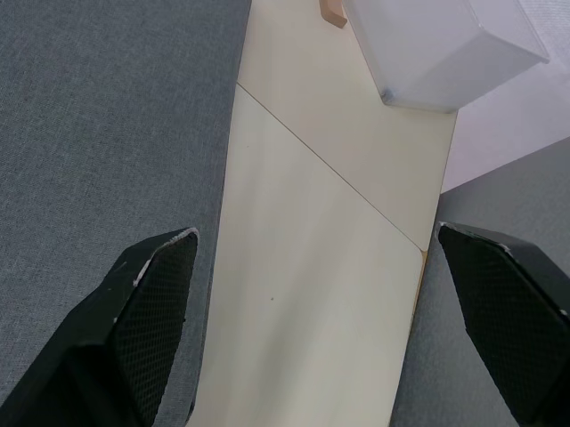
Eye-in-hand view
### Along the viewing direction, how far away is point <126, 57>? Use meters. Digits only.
0.217

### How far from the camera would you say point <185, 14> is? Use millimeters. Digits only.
260

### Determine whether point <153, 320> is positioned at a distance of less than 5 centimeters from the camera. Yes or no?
No.

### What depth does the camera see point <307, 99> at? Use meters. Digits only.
0.355

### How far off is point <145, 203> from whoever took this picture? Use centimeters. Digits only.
19.2

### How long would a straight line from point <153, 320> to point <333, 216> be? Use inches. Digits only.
10.1

